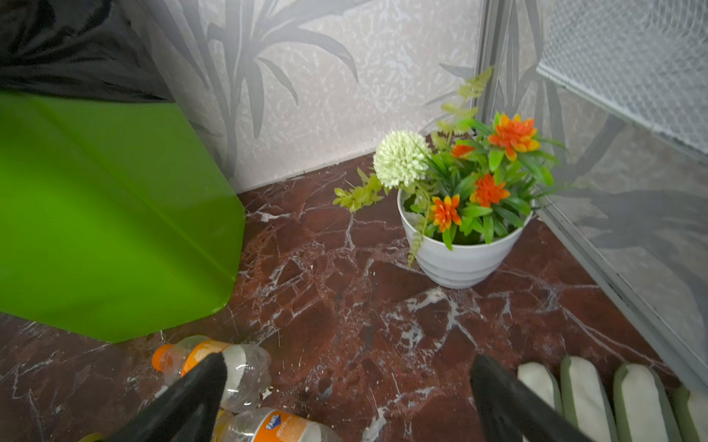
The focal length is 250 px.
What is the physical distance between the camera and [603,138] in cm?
30.5

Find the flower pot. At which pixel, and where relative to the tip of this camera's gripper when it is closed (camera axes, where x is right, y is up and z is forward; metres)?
[459, 260], offset (0.113, 0.016, 0.148)

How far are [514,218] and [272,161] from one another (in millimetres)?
491

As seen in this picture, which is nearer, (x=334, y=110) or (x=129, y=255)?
(x=129, y=255)

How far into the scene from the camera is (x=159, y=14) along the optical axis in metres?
0.39

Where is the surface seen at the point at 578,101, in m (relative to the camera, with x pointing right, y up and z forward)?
(0.308, 0.150, 0.327)

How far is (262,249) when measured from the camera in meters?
0.45

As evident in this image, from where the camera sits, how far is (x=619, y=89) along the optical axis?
17.4 cm

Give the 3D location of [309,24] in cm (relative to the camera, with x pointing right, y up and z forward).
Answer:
(-5.9, 31.2, 41.7)

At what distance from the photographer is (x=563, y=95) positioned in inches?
13.64

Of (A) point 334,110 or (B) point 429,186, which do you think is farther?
(A) point 334,110

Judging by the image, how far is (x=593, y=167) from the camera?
1.072 ft

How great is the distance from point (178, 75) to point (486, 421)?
1.938ft

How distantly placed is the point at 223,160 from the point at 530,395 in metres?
0.62

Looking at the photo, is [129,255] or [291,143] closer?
[129,255]

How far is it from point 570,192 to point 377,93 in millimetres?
363

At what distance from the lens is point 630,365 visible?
0.722 feet

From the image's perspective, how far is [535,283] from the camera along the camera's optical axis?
11.81 inches
